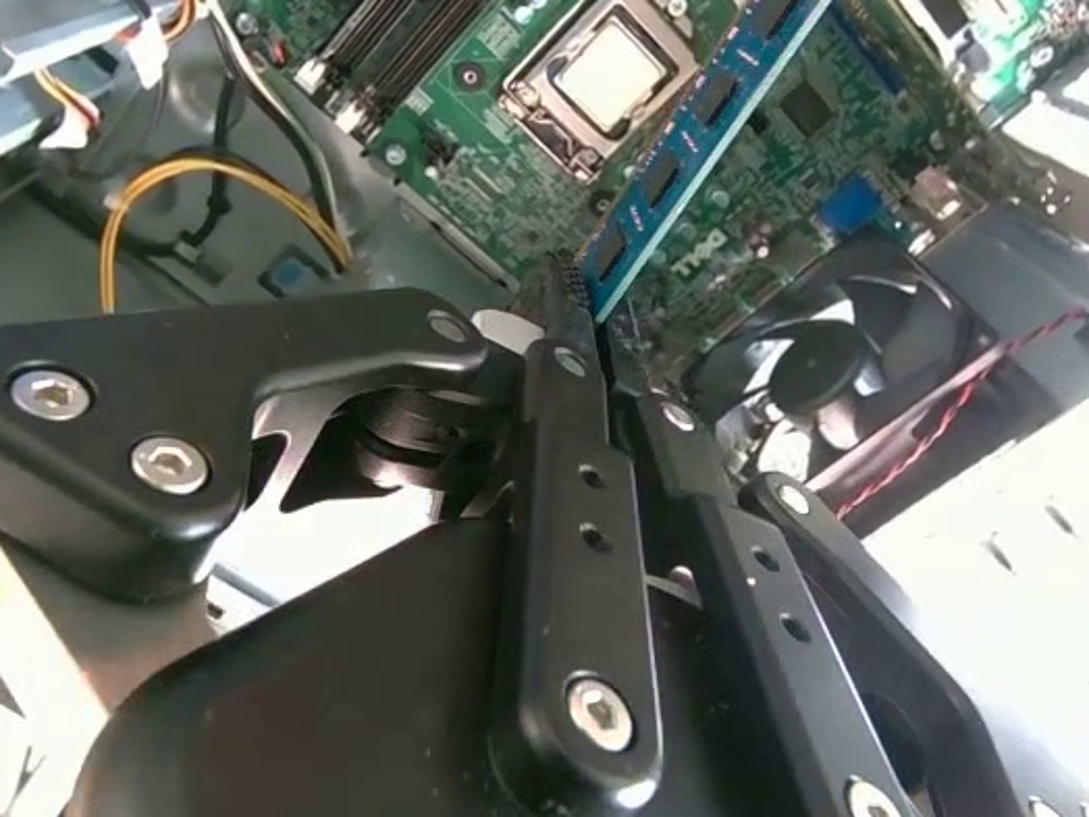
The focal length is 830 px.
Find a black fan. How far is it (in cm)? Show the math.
Position in the image: (867, 335)
Endpoints: (746, 429), (931, 281)
Size in the image = sqrt((931 - 746)^2 + (429 - 281)^2) = 237 px
Actual size ≈ 7.6 cm
Depth = focal length * actual size / size in the image = 830 * 7.6 / 237 = 26.6 cm
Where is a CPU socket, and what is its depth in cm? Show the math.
Position in the image: (618, 59)
Endpoints: (537, 142), (664, 11)
Size in the image = sqrt((664 - 537)^2 + (142 - 11)^2) = 182 px
Actual size ≈ 6.7 cm
Depth = focal length * actual size / size in the image = 830 * 6.7 / 182 = 30.6 cm
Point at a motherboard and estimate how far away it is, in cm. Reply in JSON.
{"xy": [506, 30], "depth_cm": 30.7}
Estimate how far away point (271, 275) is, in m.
0.367
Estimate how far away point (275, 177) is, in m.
0.342
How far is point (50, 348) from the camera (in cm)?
8.0
